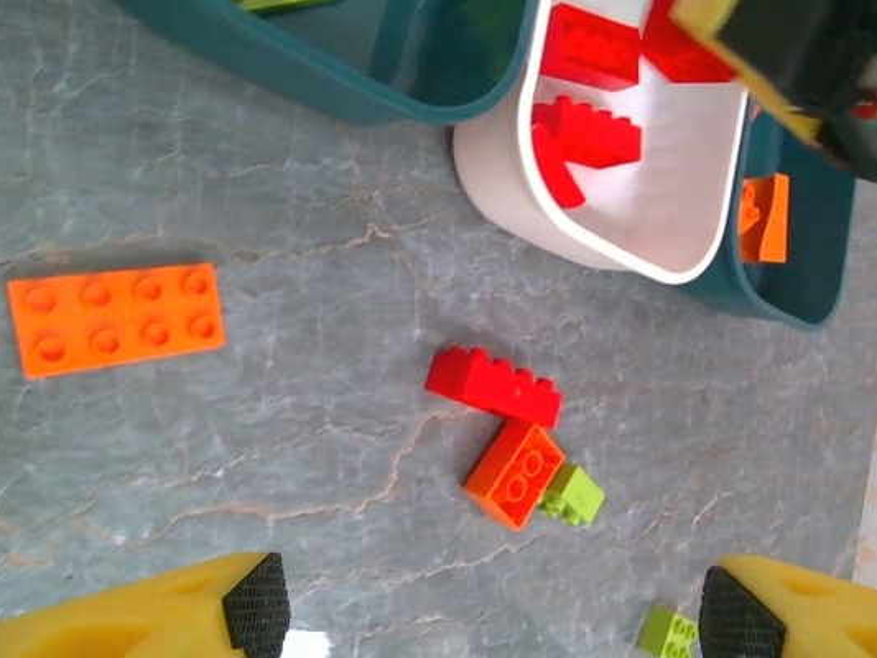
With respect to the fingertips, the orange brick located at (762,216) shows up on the right side of the frame.
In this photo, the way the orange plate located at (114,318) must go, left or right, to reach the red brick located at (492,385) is right.
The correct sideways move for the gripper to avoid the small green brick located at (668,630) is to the left.
